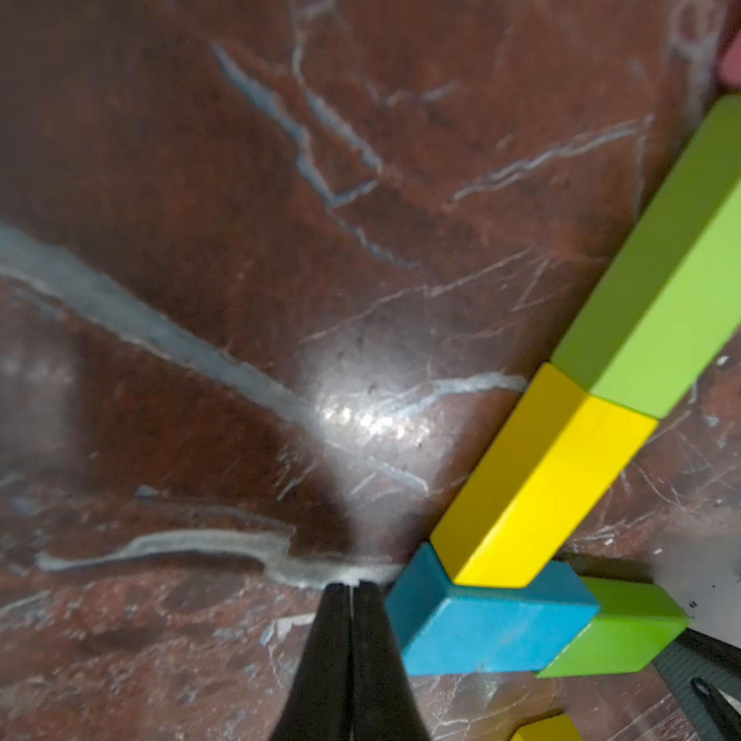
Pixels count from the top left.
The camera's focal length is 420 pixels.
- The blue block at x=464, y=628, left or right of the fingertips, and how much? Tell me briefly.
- Just about 2.7 cm right.
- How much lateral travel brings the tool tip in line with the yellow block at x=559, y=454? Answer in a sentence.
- That's 4.1 cm right.
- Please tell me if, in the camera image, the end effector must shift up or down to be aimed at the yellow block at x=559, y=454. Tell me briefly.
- Up, toward the yellow block at x=559, y=454.
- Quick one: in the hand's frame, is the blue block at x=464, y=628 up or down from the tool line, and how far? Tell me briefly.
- Approximately 1.1 cm down.
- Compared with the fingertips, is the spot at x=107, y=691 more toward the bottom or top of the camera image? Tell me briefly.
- The spot at x=107, y=691 is closer to the bottom edge than the fingertips.
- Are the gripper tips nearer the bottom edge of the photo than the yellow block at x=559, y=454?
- Yes.
